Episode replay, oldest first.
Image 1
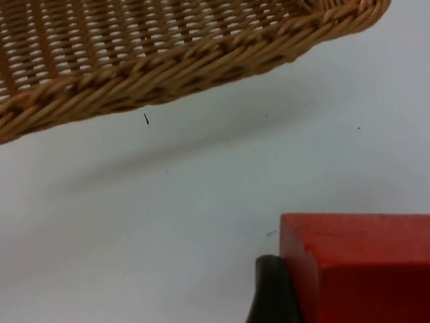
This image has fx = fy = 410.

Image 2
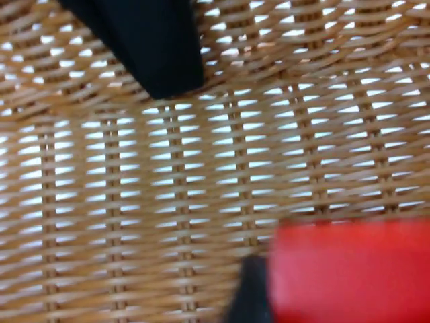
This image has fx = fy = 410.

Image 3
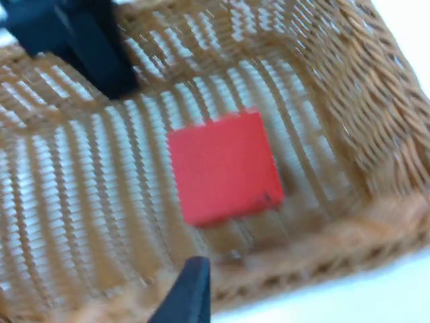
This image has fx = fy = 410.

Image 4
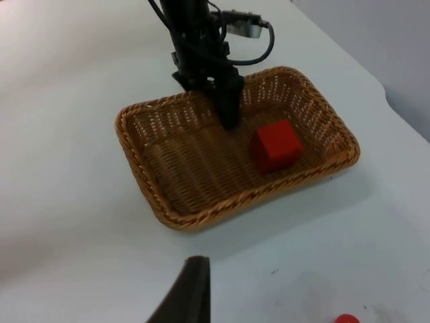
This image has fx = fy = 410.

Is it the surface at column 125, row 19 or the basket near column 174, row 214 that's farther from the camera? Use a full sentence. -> Between the surface at column 125, row 19 and the basket near column 174, row 214, the more distant from the lens is the surface at column 125, row 19.
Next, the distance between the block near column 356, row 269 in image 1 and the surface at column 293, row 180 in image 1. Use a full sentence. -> From the block near column 356, row 269 in image 1 to the surface at column 293, row 180 in image 1 it is 382 mm.
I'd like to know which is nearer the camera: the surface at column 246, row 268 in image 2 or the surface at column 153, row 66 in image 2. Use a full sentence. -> Depth-wise, of the surface at column 246, row 268 in image 2 and the surface at column 153, row 66 in image 2, the nearer is the surface at column 246, row 268 in image 2.
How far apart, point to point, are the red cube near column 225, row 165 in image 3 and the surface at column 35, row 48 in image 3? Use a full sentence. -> The distance separating the red cube near column 225, row 165 in image 3 and the surface at column 35, row 48 in image 3 is roughly 119 mm.
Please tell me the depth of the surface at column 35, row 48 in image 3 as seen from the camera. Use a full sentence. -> The estimated depth of the surface at column 35, row 48 in image 3 from the camera is 219 mm.
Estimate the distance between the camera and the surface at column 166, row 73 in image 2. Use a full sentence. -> The surface at column 166, row 73 in image 2 sits 142 mm from the camera.
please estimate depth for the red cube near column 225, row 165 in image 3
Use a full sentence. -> The z-distance from the camera to the red cube near column 225, row 165 in image 3 is 213 mm.
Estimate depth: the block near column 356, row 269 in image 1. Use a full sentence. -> From where the picture was taken, the block near column 356, row 269 in image 1 is about 87 mm away.
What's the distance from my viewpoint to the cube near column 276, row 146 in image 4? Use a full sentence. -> The cube near column 276, row 146 in image 4 lies at roughly 538 mm from the camera.
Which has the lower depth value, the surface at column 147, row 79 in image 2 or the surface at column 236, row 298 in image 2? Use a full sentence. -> Measured from the camera, the closer of the surface at column 147, row 79 in image 2 and the surface at column 236, row 298 in image 2 is the surface at column 236, row 298 in image 2.
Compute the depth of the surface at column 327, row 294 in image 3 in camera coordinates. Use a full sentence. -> The z-distance from the camera to the surface at column 327, row 294 in image 3 is 336 mm.
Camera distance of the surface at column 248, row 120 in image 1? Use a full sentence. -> Along the camera's viewing axis, the surface at column 248, row 120 in image 1 is 486 mm out.
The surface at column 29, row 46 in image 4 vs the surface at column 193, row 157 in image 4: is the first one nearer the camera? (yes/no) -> No.
